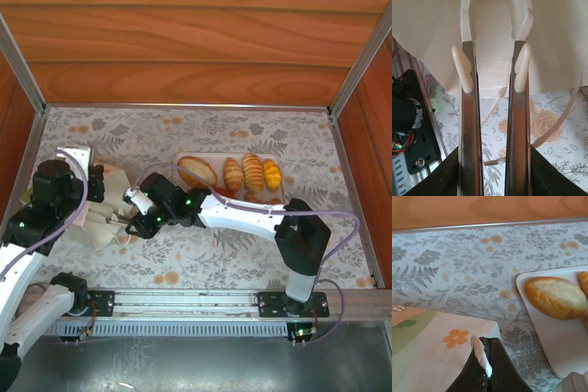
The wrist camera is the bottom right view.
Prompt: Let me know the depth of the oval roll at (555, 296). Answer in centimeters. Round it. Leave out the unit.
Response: 40

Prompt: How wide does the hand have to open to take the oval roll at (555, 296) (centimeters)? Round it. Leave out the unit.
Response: 9

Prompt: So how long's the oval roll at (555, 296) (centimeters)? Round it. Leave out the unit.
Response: 14

